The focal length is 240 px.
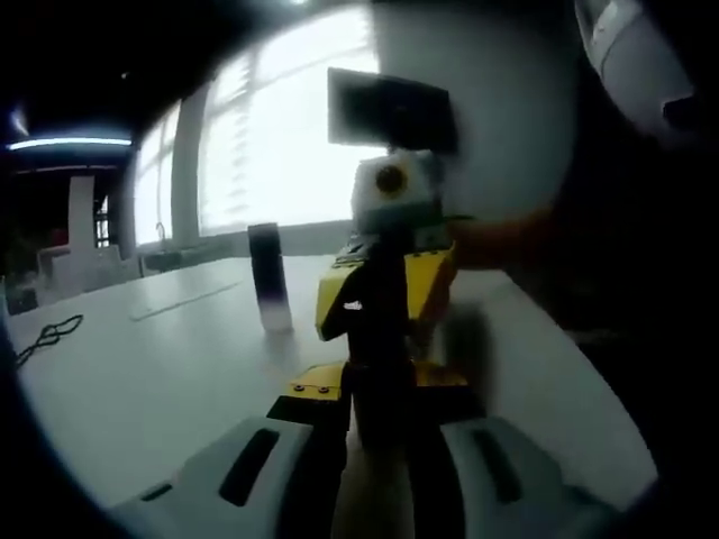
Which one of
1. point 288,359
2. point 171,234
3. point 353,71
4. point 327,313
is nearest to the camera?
point 327,313

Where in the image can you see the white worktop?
[146,371]

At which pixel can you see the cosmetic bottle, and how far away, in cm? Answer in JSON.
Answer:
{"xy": [376, 337], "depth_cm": 10.0}

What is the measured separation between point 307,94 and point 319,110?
19.3 cm

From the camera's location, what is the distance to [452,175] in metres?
1.127

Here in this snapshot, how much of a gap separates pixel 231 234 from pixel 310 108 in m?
1.143

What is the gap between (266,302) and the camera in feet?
0.774

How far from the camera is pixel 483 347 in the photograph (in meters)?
0.188

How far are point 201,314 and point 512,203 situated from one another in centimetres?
132.0

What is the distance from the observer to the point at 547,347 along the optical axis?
6.16 inches

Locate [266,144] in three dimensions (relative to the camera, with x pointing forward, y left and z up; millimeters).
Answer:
(1467, 727, 846)

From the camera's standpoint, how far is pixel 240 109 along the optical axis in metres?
1.488

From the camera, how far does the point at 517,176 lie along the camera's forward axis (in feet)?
3.308

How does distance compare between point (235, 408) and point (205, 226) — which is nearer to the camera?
point (235, 408)

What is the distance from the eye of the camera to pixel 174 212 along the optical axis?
77.74 inches

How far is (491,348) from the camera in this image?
7.19 inches

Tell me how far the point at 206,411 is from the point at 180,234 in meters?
2.693

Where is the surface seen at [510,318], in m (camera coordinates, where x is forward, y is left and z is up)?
(0.231, -0.163, -0.065)
